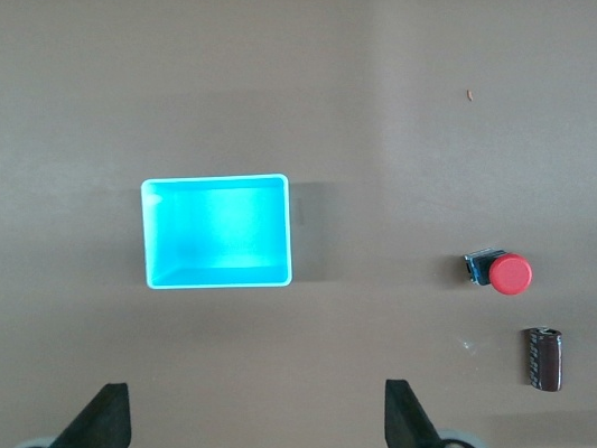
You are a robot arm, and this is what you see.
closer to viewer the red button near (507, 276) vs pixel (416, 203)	the red button near (507, 276)
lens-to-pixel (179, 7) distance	48 centimeters
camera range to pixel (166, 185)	46 centimeters
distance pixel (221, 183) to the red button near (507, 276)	30 centimeters
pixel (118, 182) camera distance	49 centimeters
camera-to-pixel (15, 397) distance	52 centimeters
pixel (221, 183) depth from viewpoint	47 centimeters
